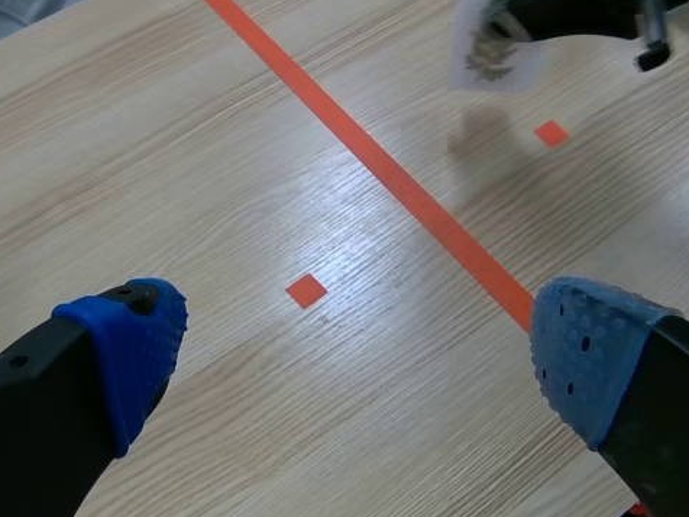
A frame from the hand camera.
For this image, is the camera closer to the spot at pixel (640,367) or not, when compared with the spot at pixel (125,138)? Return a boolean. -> true
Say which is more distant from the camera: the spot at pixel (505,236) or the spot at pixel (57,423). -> the spot at pixel (505,236)
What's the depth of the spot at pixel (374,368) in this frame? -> around 34.3 cm
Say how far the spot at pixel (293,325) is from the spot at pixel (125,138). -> around 21.7 cm
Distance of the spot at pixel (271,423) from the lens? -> around 32.8 cm
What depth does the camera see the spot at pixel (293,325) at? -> around 35.9 cm
